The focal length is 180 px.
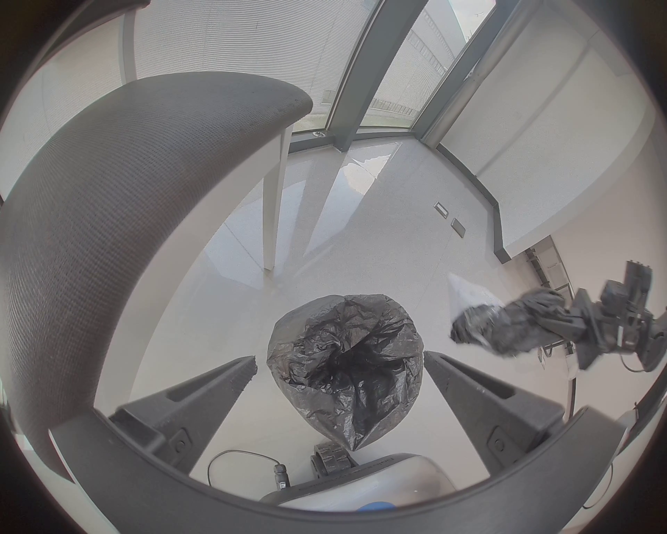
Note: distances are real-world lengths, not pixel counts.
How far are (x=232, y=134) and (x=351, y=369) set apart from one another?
0.360 metres

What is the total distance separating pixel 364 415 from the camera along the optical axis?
23.2cm

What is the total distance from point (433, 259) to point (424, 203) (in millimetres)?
423

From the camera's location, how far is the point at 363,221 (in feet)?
2.409

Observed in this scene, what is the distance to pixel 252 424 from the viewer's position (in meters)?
0.320

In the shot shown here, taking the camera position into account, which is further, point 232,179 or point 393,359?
point 393,359

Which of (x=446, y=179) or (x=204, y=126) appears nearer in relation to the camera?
(x=204, y=126)

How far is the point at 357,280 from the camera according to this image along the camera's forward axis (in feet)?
1.969

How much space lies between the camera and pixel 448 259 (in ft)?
2.782

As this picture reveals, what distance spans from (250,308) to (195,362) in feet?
0.663

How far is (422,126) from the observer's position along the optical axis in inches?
63.18

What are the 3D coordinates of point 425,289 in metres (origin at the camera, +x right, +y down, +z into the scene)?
(0.379, 0.085, 0.693)

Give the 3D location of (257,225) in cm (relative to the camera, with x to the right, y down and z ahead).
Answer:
(-25.3, -14.5, 56.2)

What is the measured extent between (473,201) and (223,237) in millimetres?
2104

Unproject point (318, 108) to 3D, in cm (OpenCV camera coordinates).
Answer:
(-7.7, -83.2, 73.9)

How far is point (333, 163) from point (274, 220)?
0.721 meters

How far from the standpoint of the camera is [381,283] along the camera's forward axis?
0.630 meters

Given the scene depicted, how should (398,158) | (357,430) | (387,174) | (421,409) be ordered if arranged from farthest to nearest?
1. (398,158)
2. (387,174)
3. (421,409)
4. (357,430)

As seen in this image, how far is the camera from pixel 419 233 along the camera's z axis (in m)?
0.844

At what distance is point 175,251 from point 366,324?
0.283m

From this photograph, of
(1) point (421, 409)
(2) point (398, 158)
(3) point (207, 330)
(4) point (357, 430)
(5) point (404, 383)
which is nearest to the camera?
(4) point (357, 430)

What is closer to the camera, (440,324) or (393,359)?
(393,359)

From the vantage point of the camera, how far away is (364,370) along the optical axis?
30.1 centimetres
